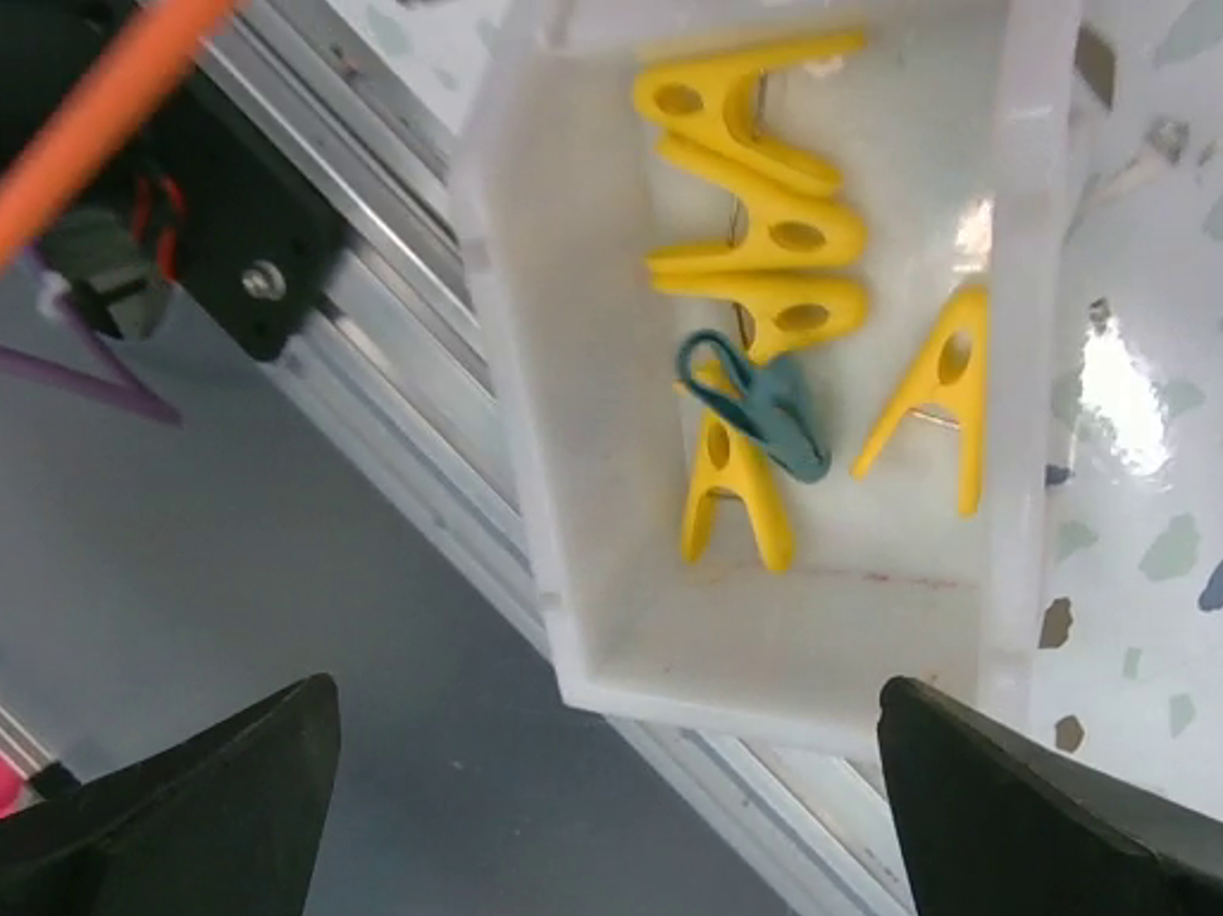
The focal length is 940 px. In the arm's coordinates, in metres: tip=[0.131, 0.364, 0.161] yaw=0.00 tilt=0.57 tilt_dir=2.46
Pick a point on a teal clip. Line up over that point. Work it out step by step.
Teal clip: pixel (773, 409)
Where the gripper would land: (847, 408)
Offset right in the image ≈ -0.017 m
Offset up in the image ≈ 0.002 m
Image right, in the arm's axes = (cos(yaw), sin(yaw)) = (cos(0.00), sin(0.00)) = (1.000, 0.000)
Image up, in the arm's axes = (-sin(yaw), cos(yaw)) = (0.000, 1.000)
Move = offset right × image right + offset up × image up = -0.017 × (1.000, 0.000) + 0.002 × (0.000, 1.000) = (-0.017, 0.002) m
Target = tip + move = (0.131, 0.364) + (-0.017, 0.002) = (0.114, 0.366) m
Distance to move = √((-0.017)² + 0.002²) = 0.017 m
Lined up already (within 0.02 m)? 0.017 < 0.02, so yes
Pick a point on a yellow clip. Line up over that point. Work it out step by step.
Yellow clip: pixel (947, 373)
Where the gripper would land: (847, 408)
Offset right in the image ≈ 0.027 m
Offset up in the image ≈ 0.019 m
Image right, in the arm's axes = (cos(yaw), sin(yaw)) = (cos(0.00), sin(0.00)) = (1.000, 0.000)
Image up, in the arm's axes = (-sin(yaw), cos(yaw)) = (0.000, 1.000)
Move = offset right × image right + offset up × image up = 0.027 × (1.000, 0.000) + 0.019 × (0.000, 1.000) = (0.027, 0.019) m
Target = tip + move = (0.131, 0.364) + (0.027, 0.019) = (0.158, 0.383) m
Distance to move = √(0.027² + 0.019²) = 0.033 m
Lined up already (within 0.02 m)? 0.033 ≥ 0.02, so no
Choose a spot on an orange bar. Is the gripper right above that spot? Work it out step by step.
Orange bar: pixel (149, 58)
Where the gripper would land: (847, 408)
Offset right in the image ≈ -0.062 m
Offset up in the image ≈ 0.089 m
Image right, in the arm's axes = (cos(yaw), sin(yaw)) = (cos(0.00), sin(0.00)) = (1.000, 0.000)
Image up, in the arm's axes = (-sin(yaw), cos(yaw)) = (0.000, 1.000)
Move = offset right × image right + offset up × image up = -0.062 × (1.000, 0.000) + 0.089 × (0.000, 1.000) = (-0.062, 0.089) m
Target = tip + move = (0.131, 0.364) + (-0.062, 0.089) = (0.069, 0.453) m
Distance to move = √((-0.062)² + 0.089²) = 0.108 m
Lined up (within 0.02 m)? 0.108 ≥ 0.02, so no
